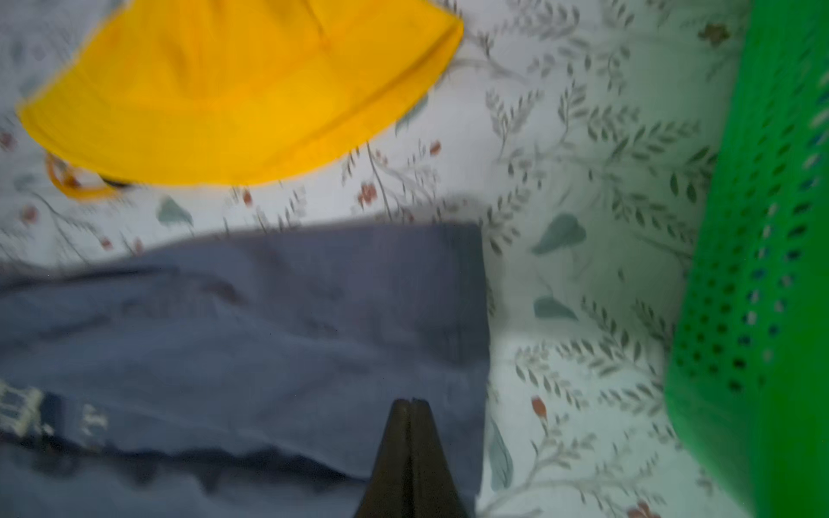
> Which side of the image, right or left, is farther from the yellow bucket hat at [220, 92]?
right
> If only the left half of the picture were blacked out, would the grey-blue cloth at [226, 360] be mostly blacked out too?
yes
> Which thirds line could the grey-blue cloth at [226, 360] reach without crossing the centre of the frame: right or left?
left
